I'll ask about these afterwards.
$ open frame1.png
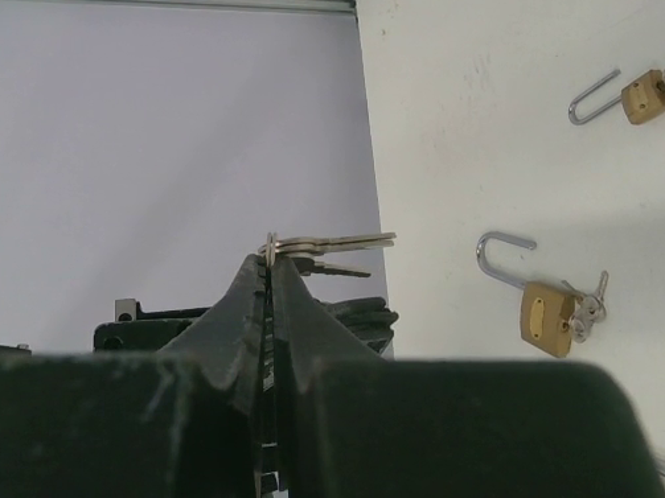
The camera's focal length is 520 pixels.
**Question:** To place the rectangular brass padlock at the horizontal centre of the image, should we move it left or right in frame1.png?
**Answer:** left

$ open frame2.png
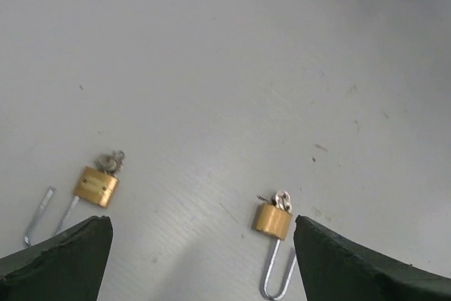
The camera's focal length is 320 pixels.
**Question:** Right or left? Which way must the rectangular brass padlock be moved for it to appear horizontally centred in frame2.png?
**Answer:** right

